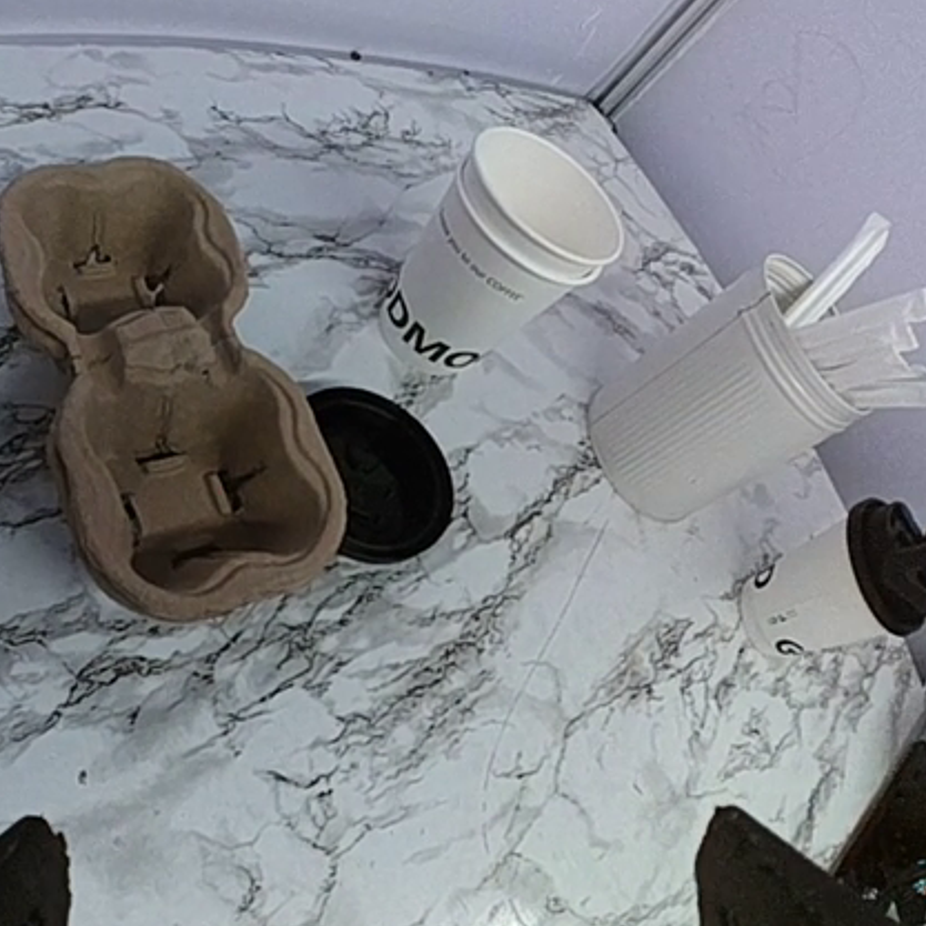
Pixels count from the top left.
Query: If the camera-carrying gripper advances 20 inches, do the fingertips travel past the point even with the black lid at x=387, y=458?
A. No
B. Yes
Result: B
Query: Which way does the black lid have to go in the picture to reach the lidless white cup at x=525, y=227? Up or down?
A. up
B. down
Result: A
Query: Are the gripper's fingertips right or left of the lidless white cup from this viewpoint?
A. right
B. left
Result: B
